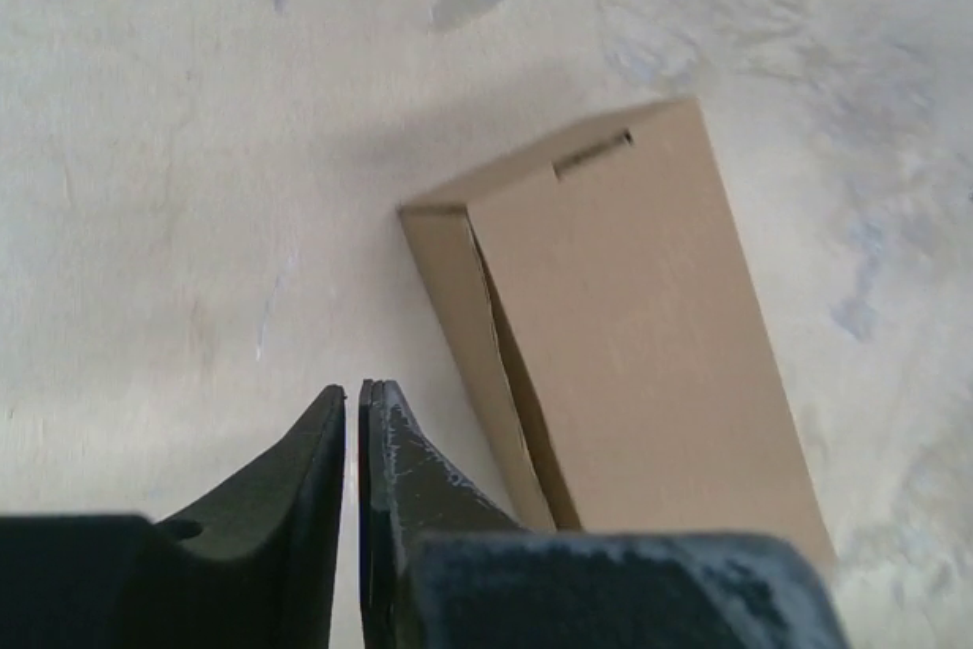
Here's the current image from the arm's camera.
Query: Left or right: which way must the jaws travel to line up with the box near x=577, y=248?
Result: right
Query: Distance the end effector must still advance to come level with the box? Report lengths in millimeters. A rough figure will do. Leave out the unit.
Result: 58
